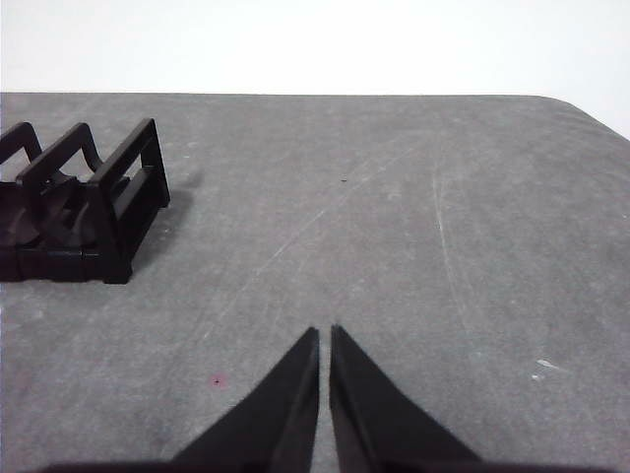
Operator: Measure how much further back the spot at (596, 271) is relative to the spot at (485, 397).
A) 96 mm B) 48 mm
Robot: A) 96 mm
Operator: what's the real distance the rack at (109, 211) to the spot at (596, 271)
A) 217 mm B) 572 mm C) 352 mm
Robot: C) 352 mm
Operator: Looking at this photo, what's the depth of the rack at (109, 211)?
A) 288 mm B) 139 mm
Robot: A) 288 mm
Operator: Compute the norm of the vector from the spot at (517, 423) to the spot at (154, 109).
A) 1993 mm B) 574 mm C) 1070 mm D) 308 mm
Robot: B) 574 mm
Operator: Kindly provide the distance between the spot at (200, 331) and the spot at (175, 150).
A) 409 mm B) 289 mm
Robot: B) 289 mm
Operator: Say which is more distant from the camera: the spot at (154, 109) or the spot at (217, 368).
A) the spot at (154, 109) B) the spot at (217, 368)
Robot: A) the spot at (154, 109)
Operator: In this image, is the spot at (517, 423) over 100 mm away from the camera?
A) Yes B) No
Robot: A) Yes
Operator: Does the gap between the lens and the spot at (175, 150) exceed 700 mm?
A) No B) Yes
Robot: A) No
